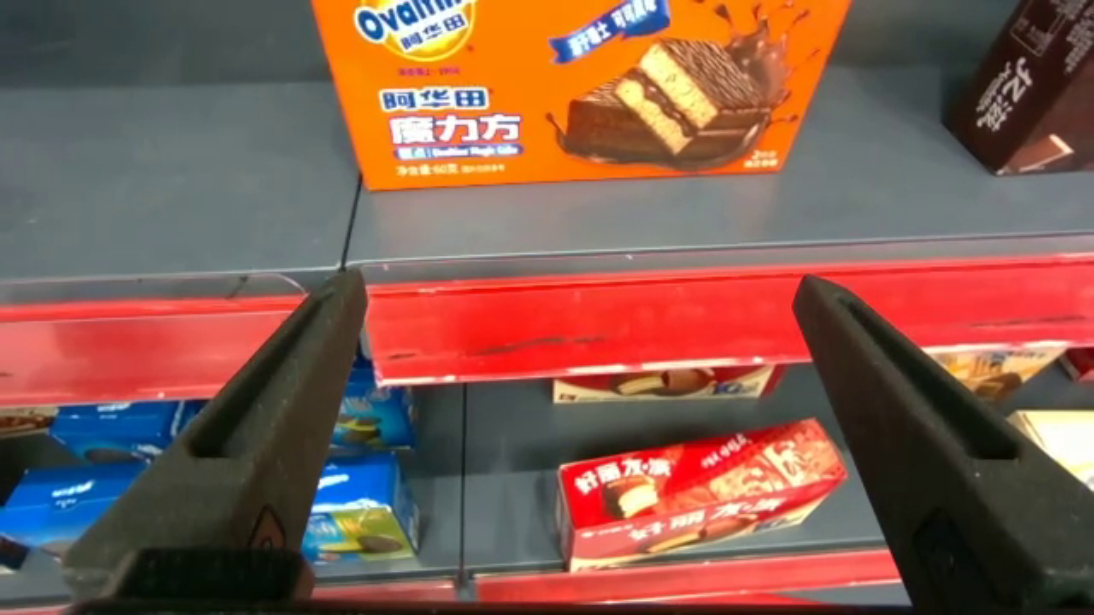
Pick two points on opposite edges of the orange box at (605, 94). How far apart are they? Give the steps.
Physical size ~ 17.2 cm
Edge pixels: (339, 94), (811, 94)
Apparent size = 811 - 339 = 472 px
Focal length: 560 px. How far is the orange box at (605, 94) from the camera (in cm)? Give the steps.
Distance from the camera = focal length * physical size / apparent size = 560 * 17.2 / 472 = 20.4 cm
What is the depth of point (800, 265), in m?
0.213
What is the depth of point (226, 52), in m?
0.288
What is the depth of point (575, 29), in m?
0.184
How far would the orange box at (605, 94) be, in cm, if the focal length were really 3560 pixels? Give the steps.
Distance from the camera = focal length * physical size / apparent size = 3560 * 17.2 / 472 = 129.7 cm
